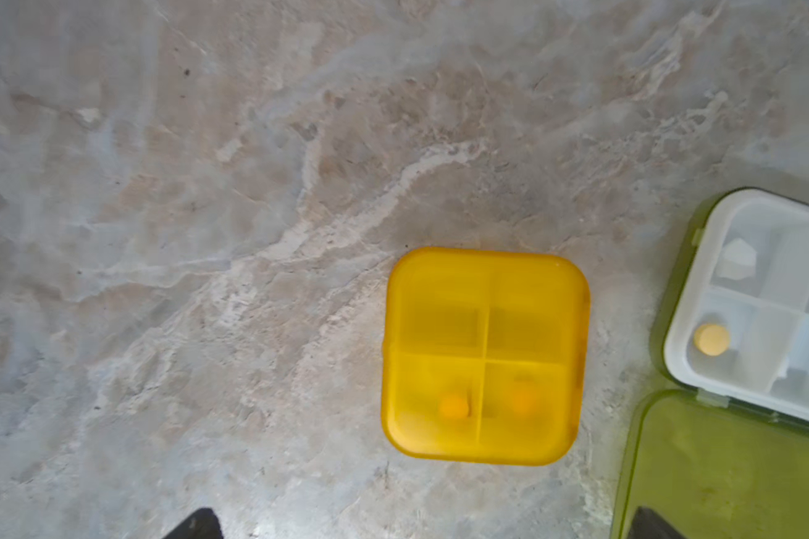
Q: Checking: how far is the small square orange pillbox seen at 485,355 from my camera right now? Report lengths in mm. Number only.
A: 152
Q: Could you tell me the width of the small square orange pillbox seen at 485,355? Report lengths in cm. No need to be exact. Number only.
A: 7
